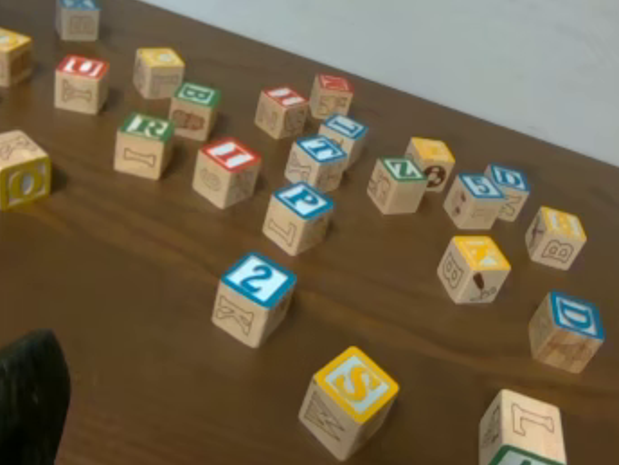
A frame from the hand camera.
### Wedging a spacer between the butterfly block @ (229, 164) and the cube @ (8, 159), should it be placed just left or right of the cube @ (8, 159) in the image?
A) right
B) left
A

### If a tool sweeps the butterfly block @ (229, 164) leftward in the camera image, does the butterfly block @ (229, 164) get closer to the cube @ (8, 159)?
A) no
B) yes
B

